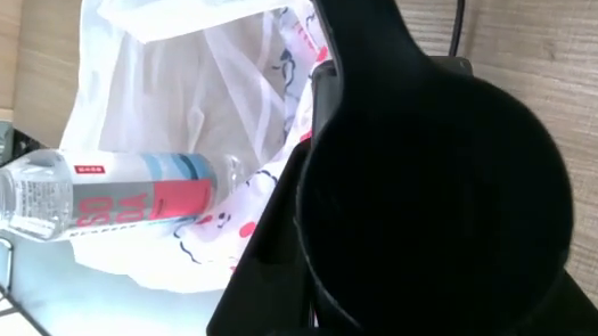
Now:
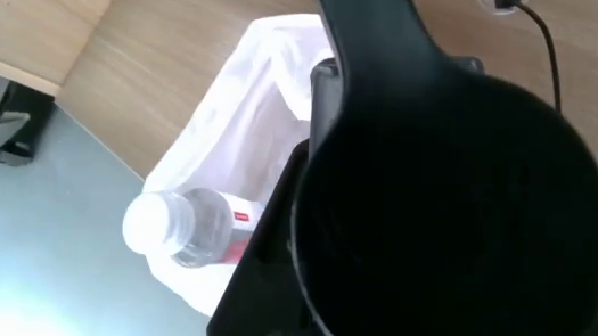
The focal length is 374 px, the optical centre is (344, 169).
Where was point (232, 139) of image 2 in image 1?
[129, 98]
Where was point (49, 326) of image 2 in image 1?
[145, 328]
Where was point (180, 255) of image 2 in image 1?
[32, 235]
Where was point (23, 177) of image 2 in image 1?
hidden
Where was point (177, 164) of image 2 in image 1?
[79, 144]
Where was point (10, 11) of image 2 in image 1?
out of view
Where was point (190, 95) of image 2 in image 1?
hidden
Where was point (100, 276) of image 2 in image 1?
hidden
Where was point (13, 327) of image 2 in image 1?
[119, 335]
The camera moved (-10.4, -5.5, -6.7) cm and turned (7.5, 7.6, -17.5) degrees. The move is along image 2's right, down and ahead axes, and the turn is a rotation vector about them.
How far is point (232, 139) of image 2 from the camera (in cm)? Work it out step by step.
Match in image 1: (129, 98)
Lens distortion: small
Corrected for the turn = (129, 98) rotated by (-7.5, -7.6, 17.5) degrees = (92, 71)
Disparity in x = 92 - 232 = -140 px
Pixels from centre = 92 - 344 = -252 px
Depth = (focal length * move right - pixels from centre * move ahead) / disparity = (374 * (-10.4) - (-252) * (-6.7)) / (-140) = (-3889.6 - 1688.4) / (-140) = -5578 / (-140) = 39.8 cm
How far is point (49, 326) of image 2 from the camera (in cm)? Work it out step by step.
Match in image 1: (145, 328)
Lens distortion: small
Corrected for the turn = (145, 328) rotated by (-7.5, -7.6, 17.5) degrees = (7, 319)
Disparity in x = 7 - 49 = -42 px
Pixels from centre = 7 - 344 = -337 px
Depth = (focal length * move right - pixels from centre * move ahead) / disparity = (374 * (-10.4) - (-337) * (-6.7)) / (-42) = (-3889.6 - 2257.9) / (-42) = -6147.5 / (-42) = 146.4 cm
